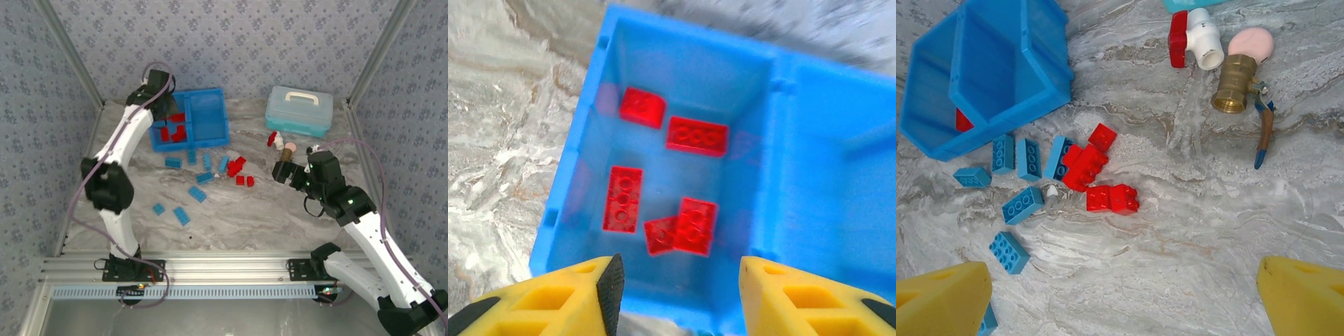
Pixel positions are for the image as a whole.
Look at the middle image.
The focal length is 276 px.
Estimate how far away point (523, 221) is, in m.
0.277
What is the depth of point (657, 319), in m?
0.273
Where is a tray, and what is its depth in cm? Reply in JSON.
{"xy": [679, 77], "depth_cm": 27.6}
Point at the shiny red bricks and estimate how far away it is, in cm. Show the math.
Position in the image: (697, 135)
Edge pixels: (668, 131), (726, 142)
Span in pixels = sqrt((726 - 668)^2 + (142 - 131)^2) = 59 px
True span: about 6.4 cm
Distance = focal length * true span / span in pixels = 276 * 6.4 / 59 = 29.9 cm
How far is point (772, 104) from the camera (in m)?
0.216
